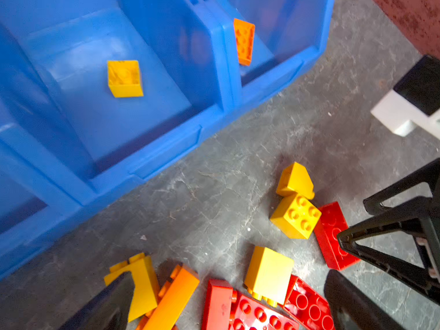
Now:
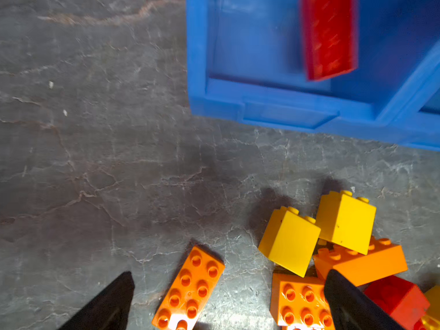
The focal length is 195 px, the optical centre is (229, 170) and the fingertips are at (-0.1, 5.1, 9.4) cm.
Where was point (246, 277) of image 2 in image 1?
out of view
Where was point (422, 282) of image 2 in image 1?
[245, 254]
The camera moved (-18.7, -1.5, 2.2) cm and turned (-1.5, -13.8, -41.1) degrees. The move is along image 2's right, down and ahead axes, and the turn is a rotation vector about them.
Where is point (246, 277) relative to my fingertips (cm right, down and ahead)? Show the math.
Same point in image 1: out of view, so can't triangulate
Estimated depth ≈ 17.8 cm
Right of the camera ≈ 1.6 cm
Down from the camera ≈ 9.2 cm
From the fingertips = (right, down, depth) − fingertips = (1.6, 9.2, 17.8) − (-0.1, 5.1, 9.4) = (1.7, 4.1, 8.4) cm
Between the fingers? no
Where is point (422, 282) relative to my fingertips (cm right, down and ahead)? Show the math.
Same point in image 1: (245, 254)
Lens distortion: small
Corrected for the turn = (245, 254) rotated by (1.5, 13.8, 41.1) degrees = (231, 255)
Shift in x = 231 − 422 = -191 px
Pixels from centre = 231 − 229 = 2 px
Depth = (focal length × move right − pixels from centre × move ahead) ÷ shift = (195 × (-18.7) − 2 × 2.2) ÷ (-191) = (-3646.5 − 4.4) ÷ (-191) = -3650.9 ÷ (-191) = 19.1 cm
Right of the camera ≈ 19.0 cm
Down from the camera ≈ 10.3 cm
From the fingertips = (right, down, depth) − fingertips = (19.0, 10.3, 19.1) − (-0.1, 5.1, 9.4) = (19.1, 5.2, 9.7) cm
Between the fingers? no
